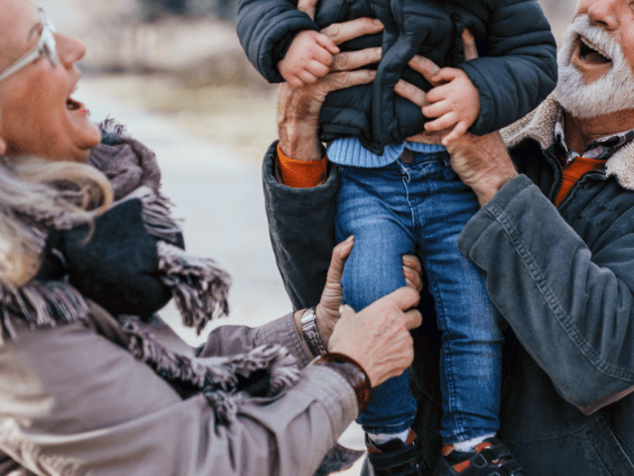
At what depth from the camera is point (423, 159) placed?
194 centimetres

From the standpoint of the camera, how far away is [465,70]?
183 centimetres

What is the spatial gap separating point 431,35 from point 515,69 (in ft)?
0.66

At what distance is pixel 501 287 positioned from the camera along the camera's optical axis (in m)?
1.75

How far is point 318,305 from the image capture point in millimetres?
2084

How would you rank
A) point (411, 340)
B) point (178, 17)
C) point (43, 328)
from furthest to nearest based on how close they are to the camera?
point (178, 17)
point (411, 340)
point (43, 328)

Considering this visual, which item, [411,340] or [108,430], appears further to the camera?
[411,340]

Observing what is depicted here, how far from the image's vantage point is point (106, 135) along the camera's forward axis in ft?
5.66

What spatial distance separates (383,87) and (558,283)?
57 centimetres

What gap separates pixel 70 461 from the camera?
4.48 feet

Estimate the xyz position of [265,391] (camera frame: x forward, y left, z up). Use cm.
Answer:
(167, 10, -30)

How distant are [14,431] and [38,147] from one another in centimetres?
48

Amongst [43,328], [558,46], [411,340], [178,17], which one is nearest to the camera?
[43,328]

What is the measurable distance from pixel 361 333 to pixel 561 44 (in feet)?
3.13

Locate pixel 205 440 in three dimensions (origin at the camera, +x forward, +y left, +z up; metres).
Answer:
(1.44, 0.18, -0.34)

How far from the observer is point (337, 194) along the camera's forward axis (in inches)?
78.8

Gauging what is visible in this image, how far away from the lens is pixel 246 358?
168 cm

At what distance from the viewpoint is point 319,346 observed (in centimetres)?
205

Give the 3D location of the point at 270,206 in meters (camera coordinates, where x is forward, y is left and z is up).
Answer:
(2.00, 0.11, 0.08)

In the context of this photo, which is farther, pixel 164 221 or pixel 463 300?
pixel 463 300

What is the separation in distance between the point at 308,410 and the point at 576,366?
542mm

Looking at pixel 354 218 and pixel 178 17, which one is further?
pixel 178 17

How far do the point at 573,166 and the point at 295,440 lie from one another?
978 mm
